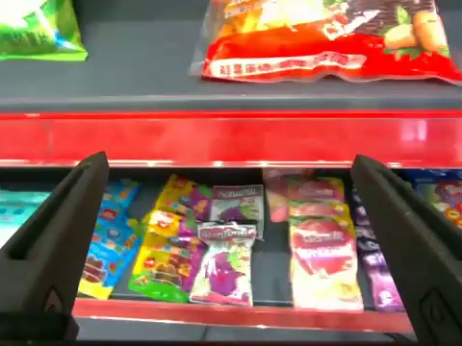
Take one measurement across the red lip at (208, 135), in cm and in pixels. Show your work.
True size ≈ 3.8 cm
Opposite edges: (208, 111), (208, 166)
Size in the image = 166 - 111 = 55 px
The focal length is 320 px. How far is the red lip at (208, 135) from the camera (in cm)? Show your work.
Distance = focal length * true size / size in the image = 320 * 3.8 / 55 = 22.1 cm
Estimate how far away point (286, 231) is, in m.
0.604
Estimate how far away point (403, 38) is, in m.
0.204
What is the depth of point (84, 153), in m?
0.230
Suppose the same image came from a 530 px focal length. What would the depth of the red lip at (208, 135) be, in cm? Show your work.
Distance = focal length * true size / size in the image = 530 * 3.8 / 55 = 36.6 cm
